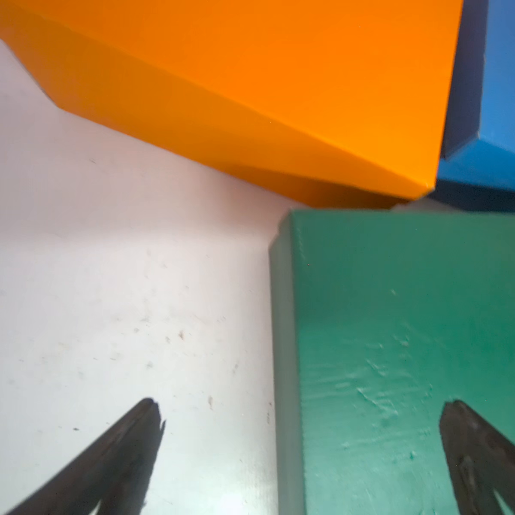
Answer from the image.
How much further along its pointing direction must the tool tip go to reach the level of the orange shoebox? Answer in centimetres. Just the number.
17.4
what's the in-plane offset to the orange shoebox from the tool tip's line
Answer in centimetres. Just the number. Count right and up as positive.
[0.3, 8.9]
